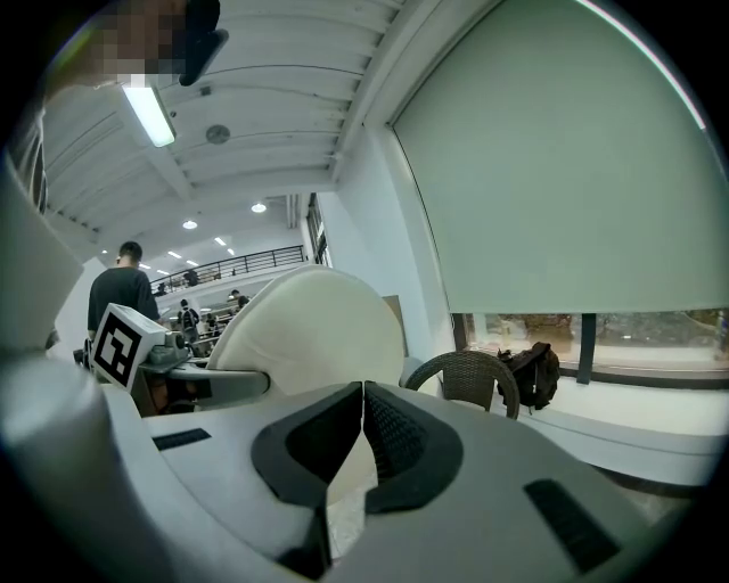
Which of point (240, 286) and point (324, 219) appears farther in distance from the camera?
point (240, 286)

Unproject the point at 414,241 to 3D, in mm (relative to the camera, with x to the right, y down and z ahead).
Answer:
(364, -391, 1239)

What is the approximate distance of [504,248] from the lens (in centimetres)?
80.7

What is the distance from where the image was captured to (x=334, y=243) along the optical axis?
2958 mm

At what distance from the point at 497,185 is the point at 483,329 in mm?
1213

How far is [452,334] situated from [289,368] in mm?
1416

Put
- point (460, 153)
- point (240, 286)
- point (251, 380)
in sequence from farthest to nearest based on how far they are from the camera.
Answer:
point (240, 286) → point (460, 153) → point (251, 380)

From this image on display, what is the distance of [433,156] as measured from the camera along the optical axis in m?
1.040

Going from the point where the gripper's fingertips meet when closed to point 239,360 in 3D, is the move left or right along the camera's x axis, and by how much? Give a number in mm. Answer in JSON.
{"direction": "left", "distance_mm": 132}

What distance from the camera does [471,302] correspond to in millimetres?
1092

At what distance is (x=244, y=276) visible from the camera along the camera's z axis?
559.6cm

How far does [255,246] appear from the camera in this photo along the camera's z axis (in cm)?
569.3

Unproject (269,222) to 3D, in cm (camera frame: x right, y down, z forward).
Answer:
(-369.4, -273.9, 582.9)

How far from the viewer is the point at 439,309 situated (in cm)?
127.7

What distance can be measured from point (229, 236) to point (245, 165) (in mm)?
5173

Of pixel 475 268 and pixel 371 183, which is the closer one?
pixel 475 268

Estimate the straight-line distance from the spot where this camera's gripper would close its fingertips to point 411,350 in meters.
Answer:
1.545

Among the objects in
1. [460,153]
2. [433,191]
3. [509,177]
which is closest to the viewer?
[509,177]

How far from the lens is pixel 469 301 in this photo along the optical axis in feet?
3.607

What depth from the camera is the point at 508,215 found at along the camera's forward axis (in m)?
0.730

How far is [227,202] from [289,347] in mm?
2618

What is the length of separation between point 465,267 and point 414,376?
790mm

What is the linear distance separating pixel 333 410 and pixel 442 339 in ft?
4.537

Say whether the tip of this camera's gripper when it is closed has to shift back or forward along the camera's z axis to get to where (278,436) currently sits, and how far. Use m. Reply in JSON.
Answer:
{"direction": "back", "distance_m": 0.058}

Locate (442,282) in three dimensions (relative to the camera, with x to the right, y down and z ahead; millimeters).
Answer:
(612, -87, 1302)

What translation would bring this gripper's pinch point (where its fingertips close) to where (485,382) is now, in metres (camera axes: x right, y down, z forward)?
(0.586, 0.373, 0.571)

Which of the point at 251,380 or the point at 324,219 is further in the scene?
the point at 324,219
